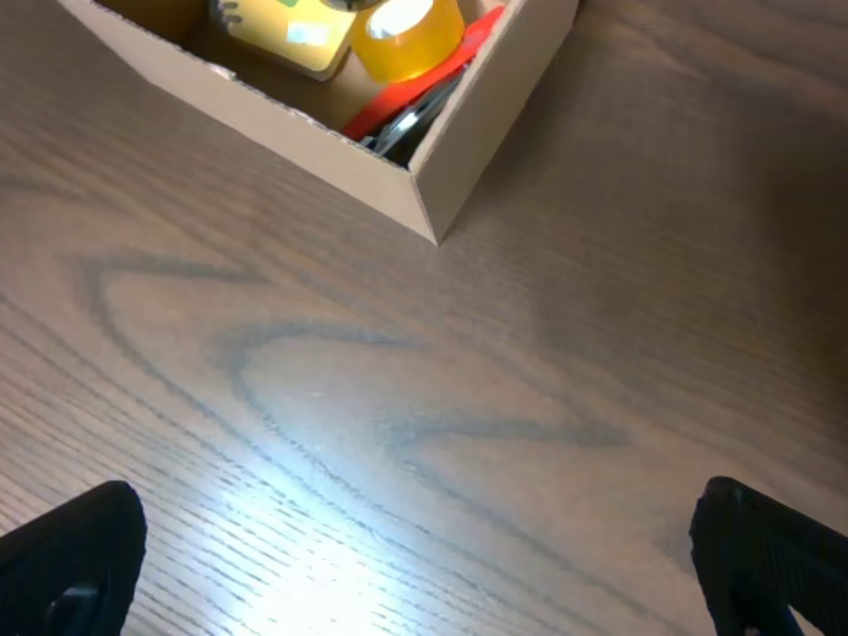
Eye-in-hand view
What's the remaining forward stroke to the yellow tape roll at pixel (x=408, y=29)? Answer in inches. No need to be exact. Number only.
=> 8
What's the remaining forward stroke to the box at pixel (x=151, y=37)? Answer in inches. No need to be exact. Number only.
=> 7
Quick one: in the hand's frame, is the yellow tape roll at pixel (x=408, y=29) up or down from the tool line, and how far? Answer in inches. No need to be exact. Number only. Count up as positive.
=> 3
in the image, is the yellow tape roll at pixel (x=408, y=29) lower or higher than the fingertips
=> higher
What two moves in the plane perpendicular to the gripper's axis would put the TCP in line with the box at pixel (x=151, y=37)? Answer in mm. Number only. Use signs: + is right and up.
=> -99, 77
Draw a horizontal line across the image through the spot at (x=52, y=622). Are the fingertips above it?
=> yes
